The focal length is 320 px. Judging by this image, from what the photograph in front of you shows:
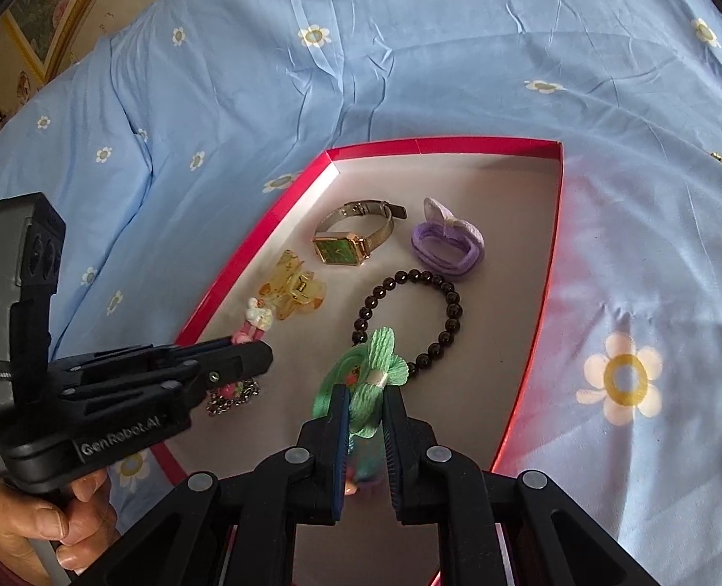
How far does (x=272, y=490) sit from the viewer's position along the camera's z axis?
59 mm

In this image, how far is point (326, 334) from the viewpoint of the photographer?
18.3cm

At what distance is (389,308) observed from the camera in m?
0.176

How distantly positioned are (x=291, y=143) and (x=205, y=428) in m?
0.384

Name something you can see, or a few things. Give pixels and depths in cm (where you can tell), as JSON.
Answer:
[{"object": "purple hair tie", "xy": [446, 241]}, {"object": "green-faced watch", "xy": [350, 246], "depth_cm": 19.7}, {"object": "green hair tie", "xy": [366, 370]}, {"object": "black bead bracelet", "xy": [452, 315]}, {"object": "red-rimmed box", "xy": [550, 278]}]

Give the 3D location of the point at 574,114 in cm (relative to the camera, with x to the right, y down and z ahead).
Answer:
(19.0, -16.4, 20.3)

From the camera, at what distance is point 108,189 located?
0.555 metres

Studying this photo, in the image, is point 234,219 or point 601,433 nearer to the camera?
point 601,433

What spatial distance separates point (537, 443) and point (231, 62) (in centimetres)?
64.0

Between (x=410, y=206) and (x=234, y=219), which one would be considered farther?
(x=234, y=219)

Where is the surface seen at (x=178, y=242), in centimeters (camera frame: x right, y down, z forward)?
(-22.8, -6.6, 34.7)

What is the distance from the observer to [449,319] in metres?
0.151

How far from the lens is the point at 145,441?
3.31 inches

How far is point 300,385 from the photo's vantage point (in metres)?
0.169

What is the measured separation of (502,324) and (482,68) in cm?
34.0

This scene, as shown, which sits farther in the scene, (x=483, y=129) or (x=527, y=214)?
(x=483, y=129)

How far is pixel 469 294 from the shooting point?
0.159 m

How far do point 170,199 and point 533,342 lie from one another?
60.6 cm
